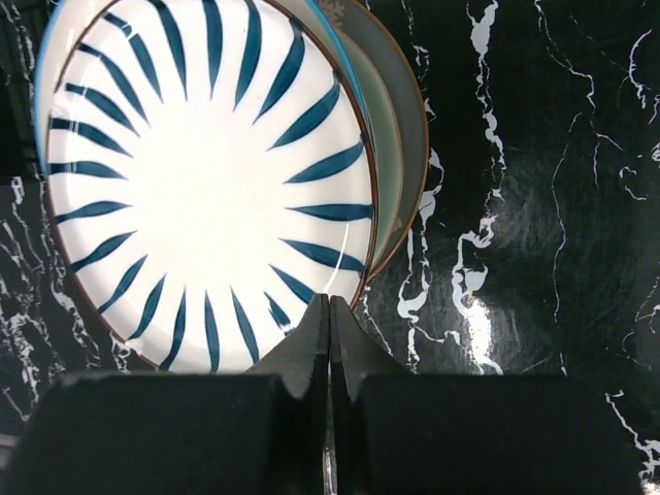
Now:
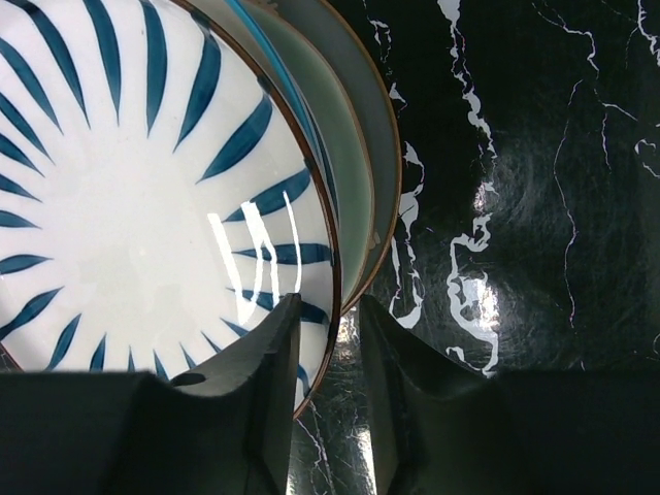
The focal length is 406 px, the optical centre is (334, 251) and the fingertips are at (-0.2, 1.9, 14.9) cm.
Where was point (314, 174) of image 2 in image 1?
[366, 147]
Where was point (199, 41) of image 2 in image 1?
[289, 41]
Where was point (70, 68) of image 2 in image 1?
[180, 52]
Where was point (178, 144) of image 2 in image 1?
[258, 118]
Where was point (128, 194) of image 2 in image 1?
[204, 158]
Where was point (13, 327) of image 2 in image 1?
[86, 263]
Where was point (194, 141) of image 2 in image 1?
[271, 116]
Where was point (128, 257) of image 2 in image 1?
[198, 208]
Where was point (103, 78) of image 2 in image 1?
[205, 62]
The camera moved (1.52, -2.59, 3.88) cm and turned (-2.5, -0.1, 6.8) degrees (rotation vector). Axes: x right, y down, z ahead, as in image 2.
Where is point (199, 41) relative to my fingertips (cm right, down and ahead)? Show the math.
In image 1: (289, 41)
Lens distortion: small
With the camera's turn undone = (289, 41) rotated by (2.5, 0.1, -6.8) degrees = (262, 25)
Parallax in x = 262 - 199 = 63 px
Pixels from centre = 262 - 334 = -72 px
Depth = (focal length * move right - pixels from centre * move ahead) / parallax = (406 * 1.52 - (-72) * 3.88) / 63 = (617.12 - (-279.36)) / 63 = 896.48 / 63 = 14.2 cm
Right of the camera ≈ -4.8 cm
Down from the camera ≈ -7.5 cm
From the fingertips = (right, down, depth) - fingertips = (-4.8, -7.5, 14.2) - (-0.2, 1.9, 14.9) = (-4.6, -9.4, -0.7) cm
Would the fingertips close on that exact spot? no
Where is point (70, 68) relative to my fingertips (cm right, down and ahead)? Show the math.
In image 1: (180, 52)
Lens distortion: small
With the camera's turn undone = (180, 52) rotated by (2.5, 0.1, -6.8) degrees = (153, 50)
Parallax in x = 153 - 70 = 83 px
Pixels from centre = 153 - 334 = -181 px
Depth = (focal length * move right - pixels from centre * move ahead) / parallax = (406 * 1.52 - (-181) * 3.88) / 83 = (617.12 - (-702.28)) / 83 = 1319.4 / 83 = 15.9 cm
Right of the camera ≈ -10.5 cm
Down from the camera ≈ -7.3 cm
From the fingertips = (right, down, depth) - fingertips = (-10.5, -7.3, 15.9) - (-0.2, 1.9, 14.9) = (-10.3, -9.2, 1.0) cm
Would the fingertips close on that exact spot? no
